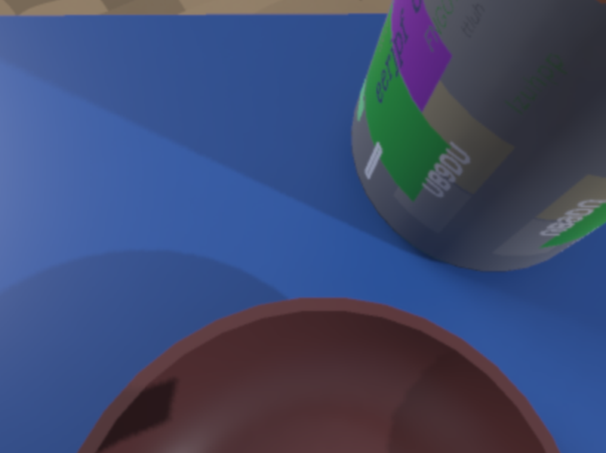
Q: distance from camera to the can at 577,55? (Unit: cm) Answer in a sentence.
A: The z-distance from the camera to the can at 577,55 is 8.9 cm.
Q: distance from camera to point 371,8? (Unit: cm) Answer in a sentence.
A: The z-distance from the camera to point 371,8 is 20.1 cm.
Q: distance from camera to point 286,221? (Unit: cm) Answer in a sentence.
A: The z-distance from the camera to point 286,221 is 17.3 cm.
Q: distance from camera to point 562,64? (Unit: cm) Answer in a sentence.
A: The z-distance from the camera to point 562,64 is 9.2 cm.
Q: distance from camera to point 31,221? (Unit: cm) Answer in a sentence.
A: The z-distance from the camera to point 31,221 is 16.6 cm.
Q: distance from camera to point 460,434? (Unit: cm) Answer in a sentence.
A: The z-distance from the camera to point 460,434 is 14.7 cm.
